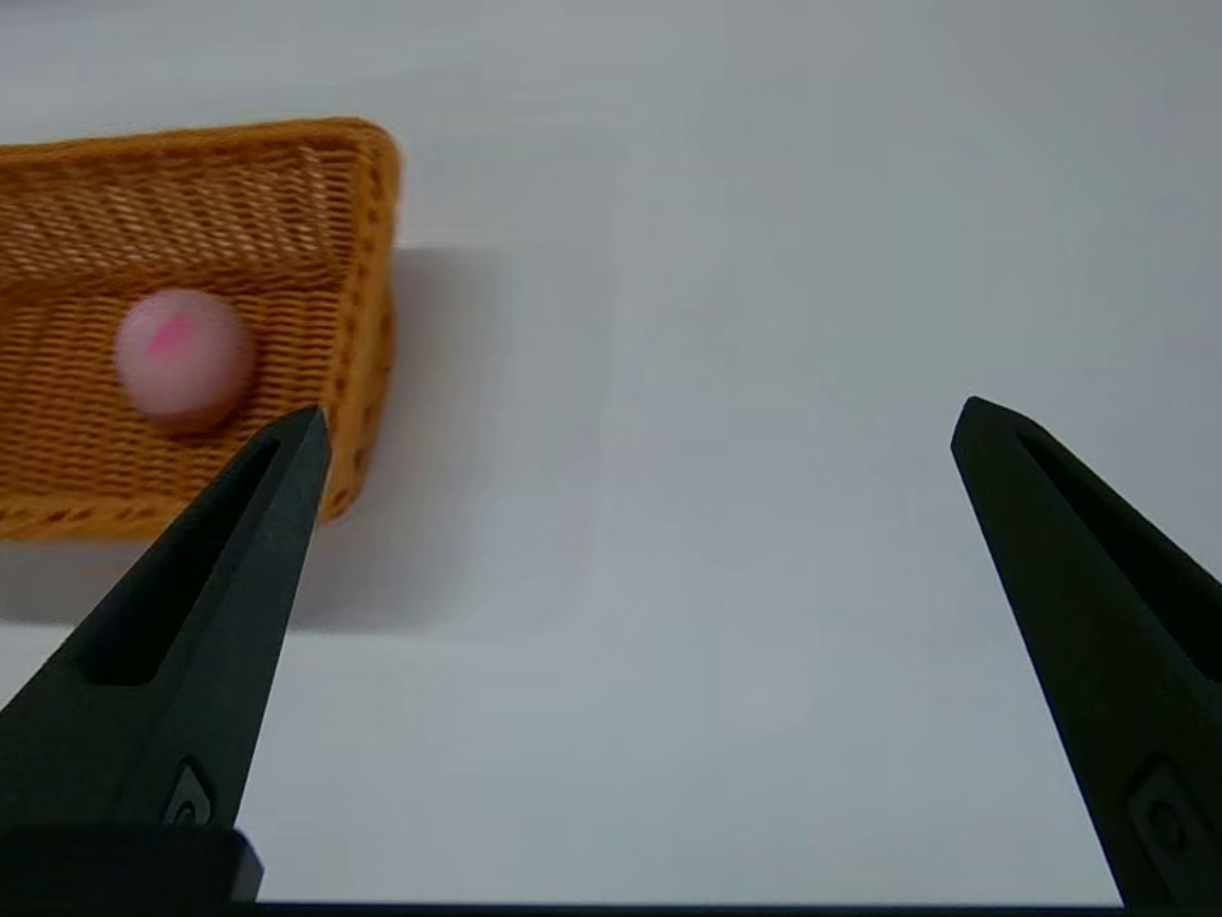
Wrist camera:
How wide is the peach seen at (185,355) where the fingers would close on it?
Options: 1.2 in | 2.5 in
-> 2.5 in
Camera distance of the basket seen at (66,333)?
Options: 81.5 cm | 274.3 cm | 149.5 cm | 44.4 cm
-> 44.4 cm
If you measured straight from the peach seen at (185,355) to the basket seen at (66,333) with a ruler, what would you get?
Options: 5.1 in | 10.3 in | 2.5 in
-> 5.1 in
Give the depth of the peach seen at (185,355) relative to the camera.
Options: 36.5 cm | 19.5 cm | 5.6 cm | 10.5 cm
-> 36.5 cm
